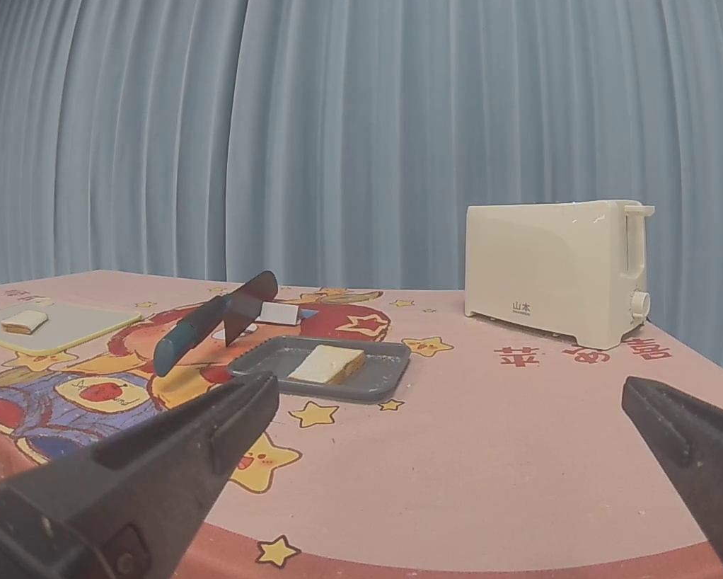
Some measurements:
Quick one: how much further out is the point at (188, 260) than the point at (615, 14)? Round it. With the point at (615, 14) set to zero depth, the point at (188, 260) sits at 0.64 m.
Camera-to-point at (487, 519) range? Round it. The image puts the point at (487, 519) at a depth of 0.17 m.
How far off is the point at (213, 212) from whoever took this picture? Round it. The range from the camera to the point at (213, 212) is 1.37 m.
closer to camera: the point at (605, 403) or the point at (361, 56)? From the camera's viewpoint, the closer of the point at (605, 403) and the point at (361, 56) is the point at (605, 403).
